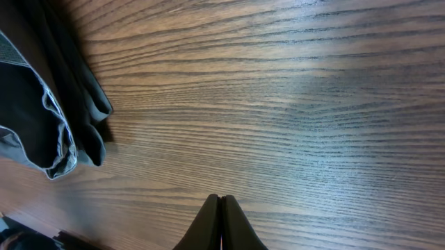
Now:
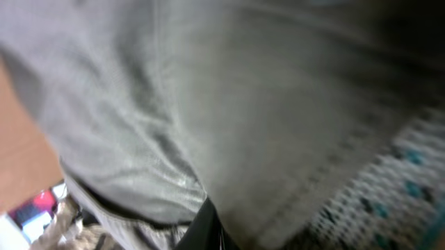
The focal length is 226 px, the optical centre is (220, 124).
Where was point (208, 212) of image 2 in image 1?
on the gripper
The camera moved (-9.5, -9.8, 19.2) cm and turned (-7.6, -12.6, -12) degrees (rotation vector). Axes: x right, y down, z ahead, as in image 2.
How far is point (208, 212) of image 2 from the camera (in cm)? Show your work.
Match in image 1: it moves with the camera, so can't triangulate
Depth by eye ~ 7.3 cm
